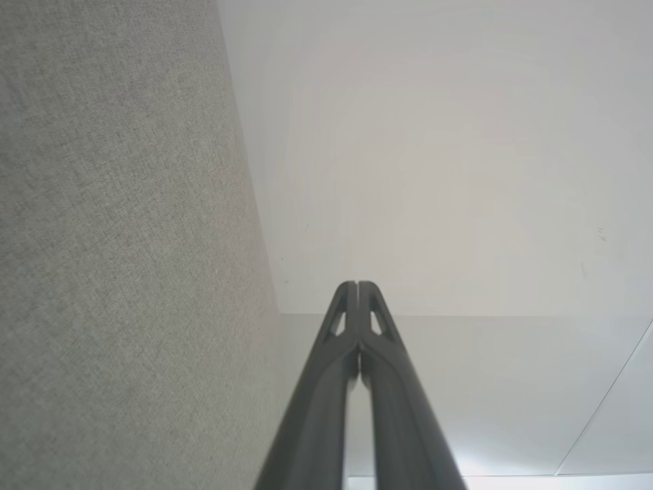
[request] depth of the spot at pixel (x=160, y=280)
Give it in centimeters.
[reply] I'd estimate 22.2 cm.
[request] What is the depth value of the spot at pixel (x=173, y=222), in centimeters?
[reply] About 24.1 cm.
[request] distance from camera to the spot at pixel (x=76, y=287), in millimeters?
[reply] 162 mm or so.
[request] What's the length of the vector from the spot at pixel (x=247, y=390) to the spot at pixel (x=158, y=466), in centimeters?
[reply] Approximately 16.2 cm.
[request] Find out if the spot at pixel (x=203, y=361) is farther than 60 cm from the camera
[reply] no
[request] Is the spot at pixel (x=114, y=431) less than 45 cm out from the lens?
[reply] yes
